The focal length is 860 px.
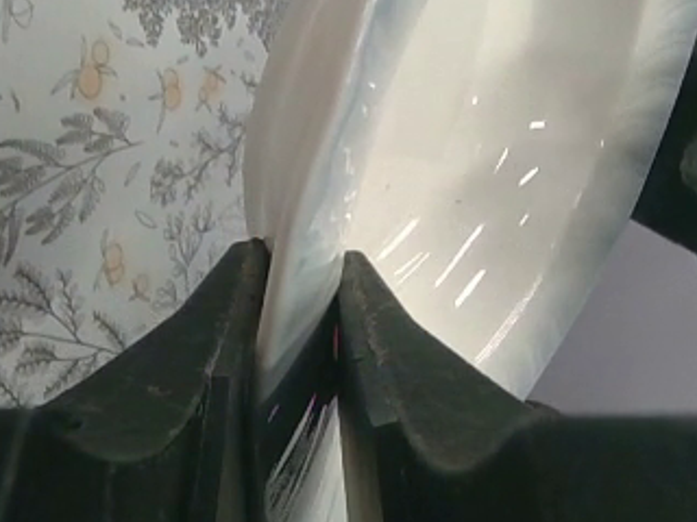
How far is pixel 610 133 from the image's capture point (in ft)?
0.744

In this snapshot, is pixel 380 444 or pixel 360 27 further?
pixel 360 27

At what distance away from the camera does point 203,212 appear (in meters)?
0.339

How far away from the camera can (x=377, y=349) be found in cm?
9.8

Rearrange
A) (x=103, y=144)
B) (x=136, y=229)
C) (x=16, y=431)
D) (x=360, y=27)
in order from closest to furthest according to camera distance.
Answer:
1. (x=16, y=431)
2. (x=360, y=27)
3. (x=103, y=144)
4. (x=136, y=229)

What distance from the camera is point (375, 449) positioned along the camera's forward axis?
0.069 metres

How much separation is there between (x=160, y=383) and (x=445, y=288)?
5.19 inches

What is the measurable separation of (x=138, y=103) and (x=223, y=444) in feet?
0.779

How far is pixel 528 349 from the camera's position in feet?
0.751

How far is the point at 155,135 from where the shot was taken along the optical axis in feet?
0.998

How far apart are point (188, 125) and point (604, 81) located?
0.166 metres

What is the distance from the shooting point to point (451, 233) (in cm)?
21.1

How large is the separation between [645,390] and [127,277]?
48.8cm

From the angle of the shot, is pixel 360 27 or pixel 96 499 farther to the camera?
pixel 360 27

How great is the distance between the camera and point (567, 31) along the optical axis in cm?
21.2

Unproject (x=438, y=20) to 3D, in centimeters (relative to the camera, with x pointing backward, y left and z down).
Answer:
(-18.9, -2.0, -5.4)

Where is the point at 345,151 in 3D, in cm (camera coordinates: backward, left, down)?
(-11.0, 0.0, -1.4)

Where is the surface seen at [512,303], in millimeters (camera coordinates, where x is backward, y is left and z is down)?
(-225, -42, 10)

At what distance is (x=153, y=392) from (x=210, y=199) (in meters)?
0.265

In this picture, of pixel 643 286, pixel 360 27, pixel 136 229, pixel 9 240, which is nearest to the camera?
pixel 360 27

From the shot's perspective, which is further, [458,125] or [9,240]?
[9,240]

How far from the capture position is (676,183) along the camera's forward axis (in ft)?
0.930

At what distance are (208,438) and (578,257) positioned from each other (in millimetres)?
182
